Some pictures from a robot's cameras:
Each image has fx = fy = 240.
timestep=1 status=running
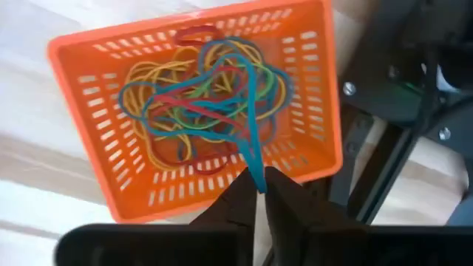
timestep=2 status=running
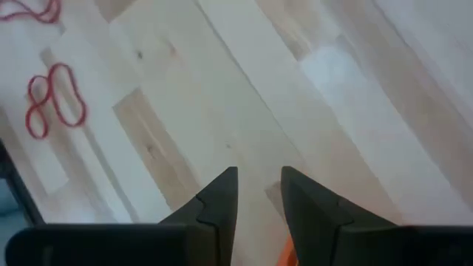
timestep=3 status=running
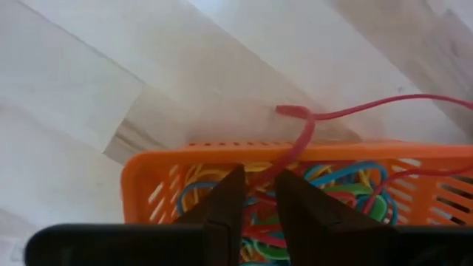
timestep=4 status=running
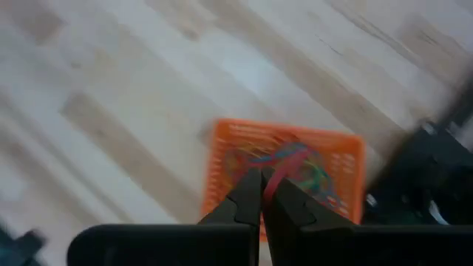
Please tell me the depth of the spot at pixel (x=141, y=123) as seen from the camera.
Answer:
approx. 11.9 inches
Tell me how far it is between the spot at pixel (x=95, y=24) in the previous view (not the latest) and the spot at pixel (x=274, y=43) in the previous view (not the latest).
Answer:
approx. 3.4 inches
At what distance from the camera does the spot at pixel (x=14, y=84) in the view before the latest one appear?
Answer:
approx. 4.4 inches
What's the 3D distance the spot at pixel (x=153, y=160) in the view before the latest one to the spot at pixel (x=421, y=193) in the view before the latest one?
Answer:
approx. 5.5 inches
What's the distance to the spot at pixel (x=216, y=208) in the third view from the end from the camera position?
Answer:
approx. 2.7 inches
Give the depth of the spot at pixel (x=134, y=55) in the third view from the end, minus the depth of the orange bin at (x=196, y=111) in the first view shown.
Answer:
2.8 inches
